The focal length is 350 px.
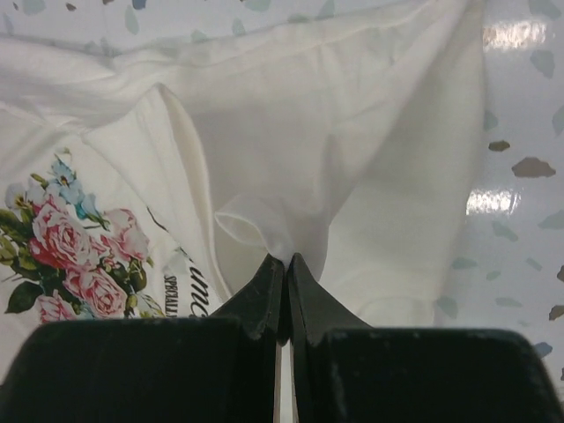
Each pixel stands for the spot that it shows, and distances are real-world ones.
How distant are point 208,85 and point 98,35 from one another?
9.1 cm

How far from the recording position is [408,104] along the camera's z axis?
0.20 m

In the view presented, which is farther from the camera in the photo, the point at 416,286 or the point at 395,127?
the point at 416,286

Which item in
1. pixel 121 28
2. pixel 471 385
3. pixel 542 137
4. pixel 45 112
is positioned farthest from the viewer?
pixel 45 112

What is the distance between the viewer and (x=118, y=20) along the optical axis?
232mm

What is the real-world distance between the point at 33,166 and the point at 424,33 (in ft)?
1.06

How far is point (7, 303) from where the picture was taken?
38.5 cm

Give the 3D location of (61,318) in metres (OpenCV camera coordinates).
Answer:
(-0.242, 0.108, 0.364)

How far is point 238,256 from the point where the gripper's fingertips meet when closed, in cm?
6.6

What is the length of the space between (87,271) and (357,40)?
304 millimetres

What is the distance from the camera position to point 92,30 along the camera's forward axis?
24.0 centimetres

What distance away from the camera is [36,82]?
0.26 meters

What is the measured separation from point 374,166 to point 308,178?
42 millimetres

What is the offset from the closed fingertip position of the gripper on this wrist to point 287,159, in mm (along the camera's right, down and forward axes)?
(0, -56, 78)

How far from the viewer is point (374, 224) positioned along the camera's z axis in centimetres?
22.8

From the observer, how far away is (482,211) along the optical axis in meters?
0.21

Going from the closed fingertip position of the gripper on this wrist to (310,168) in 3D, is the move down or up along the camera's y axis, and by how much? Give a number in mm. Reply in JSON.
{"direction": "up", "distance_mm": 49}

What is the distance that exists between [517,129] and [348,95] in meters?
0.10

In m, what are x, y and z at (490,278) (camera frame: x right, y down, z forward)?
(0.129, 0.040, 0.220)

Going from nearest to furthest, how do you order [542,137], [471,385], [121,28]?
[471,385], [542,137], [121,28]

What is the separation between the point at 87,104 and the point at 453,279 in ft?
0.94

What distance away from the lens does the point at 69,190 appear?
0.973 ft

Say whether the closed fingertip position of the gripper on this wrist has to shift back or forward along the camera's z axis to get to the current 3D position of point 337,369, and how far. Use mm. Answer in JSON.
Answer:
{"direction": "back", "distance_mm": 118}

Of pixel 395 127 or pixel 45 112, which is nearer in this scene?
pixel 395 127

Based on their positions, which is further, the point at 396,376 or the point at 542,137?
the point at 542,137

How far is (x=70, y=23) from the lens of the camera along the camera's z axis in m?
0.24

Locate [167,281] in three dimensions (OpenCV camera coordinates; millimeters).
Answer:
(-104, 55, 296)
